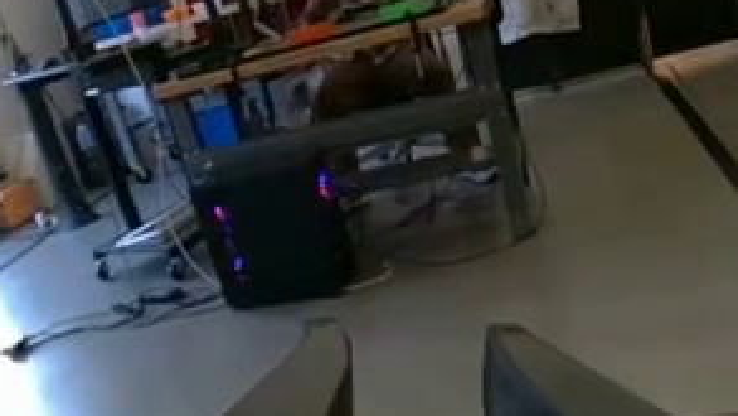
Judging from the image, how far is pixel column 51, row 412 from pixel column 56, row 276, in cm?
159.6cm
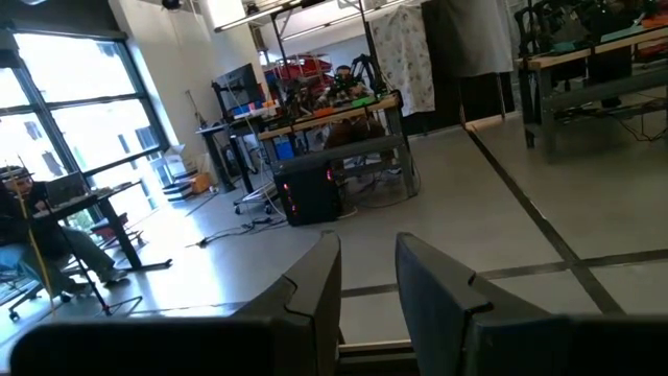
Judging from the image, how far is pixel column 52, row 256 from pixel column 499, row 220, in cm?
309.9cm
